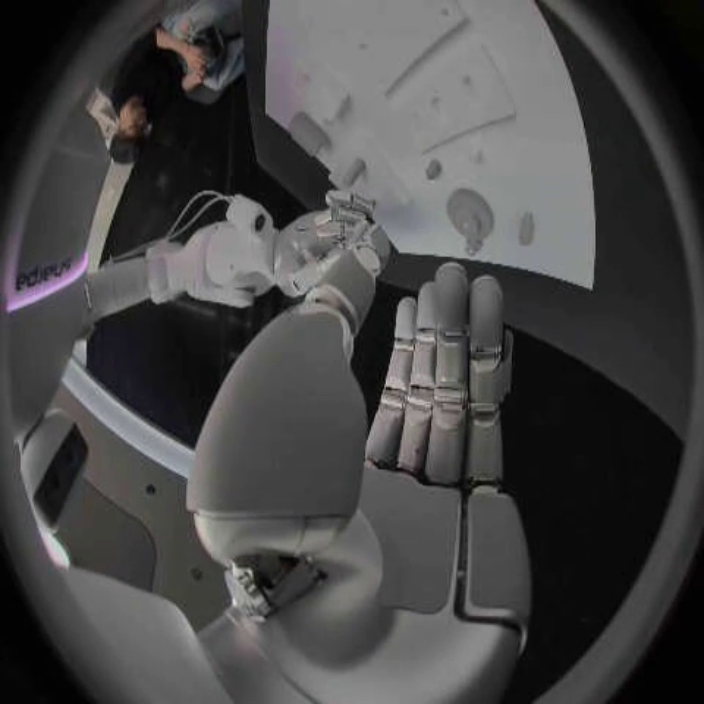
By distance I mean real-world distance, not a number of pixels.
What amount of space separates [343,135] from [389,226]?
190 millimetres

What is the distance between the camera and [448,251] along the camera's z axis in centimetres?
31.7

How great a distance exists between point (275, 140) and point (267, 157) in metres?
0.14

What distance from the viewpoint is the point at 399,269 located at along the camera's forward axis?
0.58 meters

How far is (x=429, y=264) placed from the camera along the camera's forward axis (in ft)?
1.38

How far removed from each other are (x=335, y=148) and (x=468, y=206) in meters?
0.23

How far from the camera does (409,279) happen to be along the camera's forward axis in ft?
1.93

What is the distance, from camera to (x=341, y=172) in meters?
0.31

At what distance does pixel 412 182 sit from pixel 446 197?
0.167 ft

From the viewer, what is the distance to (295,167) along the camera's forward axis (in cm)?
41.4

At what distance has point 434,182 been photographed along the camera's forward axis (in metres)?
0.20

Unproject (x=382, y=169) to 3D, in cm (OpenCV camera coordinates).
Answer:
(4.3, -21.6, 24.2)

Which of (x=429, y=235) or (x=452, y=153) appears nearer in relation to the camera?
(x=452, y=153)

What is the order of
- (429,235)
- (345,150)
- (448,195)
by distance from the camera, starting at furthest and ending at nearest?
(429,235) > (345,150) > (448,195)

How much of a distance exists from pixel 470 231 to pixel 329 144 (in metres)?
0.25

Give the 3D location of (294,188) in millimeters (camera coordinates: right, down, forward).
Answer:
(-190, -428, 542)

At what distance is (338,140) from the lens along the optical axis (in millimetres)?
242

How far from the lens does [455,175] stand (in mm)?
174

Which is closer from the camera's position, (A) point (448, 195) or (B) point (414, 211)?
(A) point (448, 195)

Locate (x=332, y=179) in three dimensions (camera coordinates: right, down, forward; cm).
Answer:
(-4.2, -28.2, 34.2)

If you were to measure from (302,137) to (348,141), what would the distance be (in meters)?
0.07

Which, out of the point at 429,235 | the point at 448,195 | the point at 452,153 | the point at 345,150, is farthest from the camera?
the point at 429,235

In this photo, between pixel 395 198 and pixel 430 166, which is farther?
pixel 395 198
